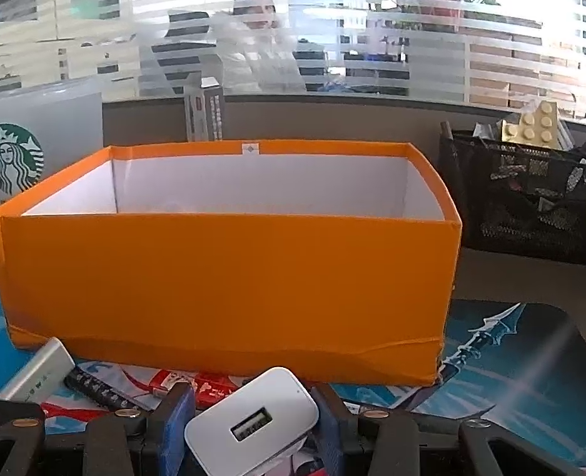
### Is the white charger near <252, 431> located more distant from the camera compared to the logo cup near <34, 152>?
No.

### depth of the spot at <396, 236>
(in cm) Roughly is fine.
It's roughly 23cm from the lens.

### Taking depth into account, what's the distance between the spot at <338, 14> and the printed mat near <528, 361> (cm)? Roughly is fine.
43cm

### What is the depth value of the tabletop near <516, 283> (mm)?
That's 386mm.

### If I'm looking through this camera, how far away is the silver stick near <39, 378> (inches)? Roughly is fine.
The depth is 9in.

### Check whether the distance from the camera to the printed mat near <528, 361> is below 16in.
Yes.

